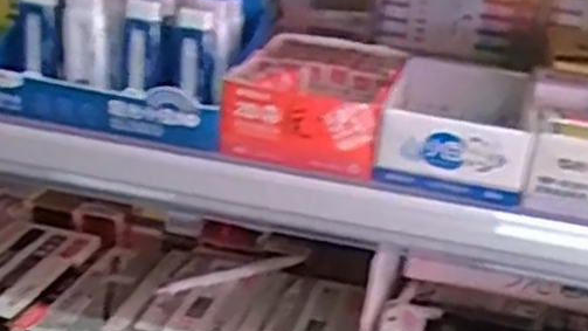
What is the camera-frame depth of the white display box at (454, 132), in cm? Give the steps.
Opposite edges: (383, 113), (534, 143)
True size parallel to the image plane ≈ 10.3 cm
Apparent size = √((534 - 383)² + (143 - 113)²) = 154 px
Focal length ≈ 830 px
Distance = focal length · true size / apparent size = 830 · 10.3 / 154 = 55.5 cm
